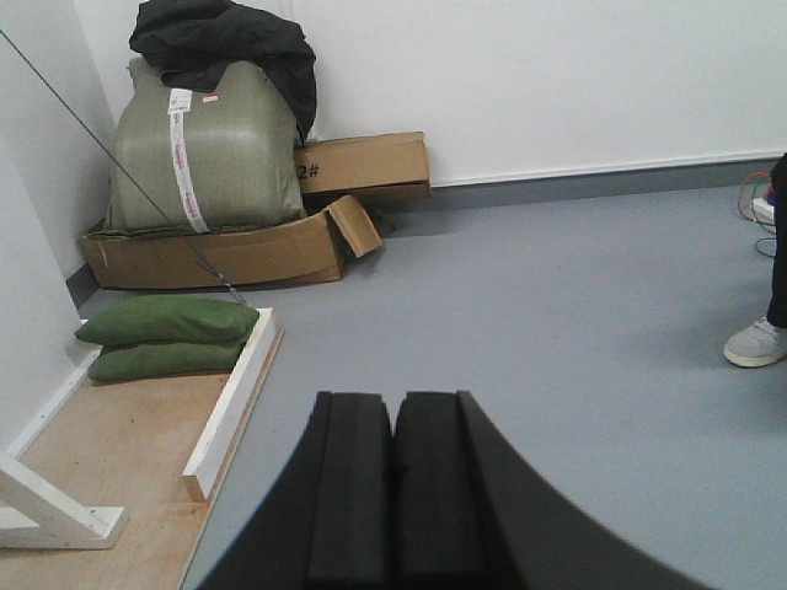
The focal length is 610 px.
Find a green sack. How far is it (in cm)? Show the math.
Location: (149, 318)
Edges: (86, 322), (257, 317)
Size in the image = √((257 - 86)² + (322 - 317)²) = 171 px
True size ≈ 46.3 cm
Depth = focal length · true size / size in the image = 610 · 46.3 / 171 = 165.2 cm
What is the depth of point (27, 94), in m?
1.995
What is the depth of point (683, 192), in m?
2.407
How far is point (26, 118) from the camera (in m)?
1.987
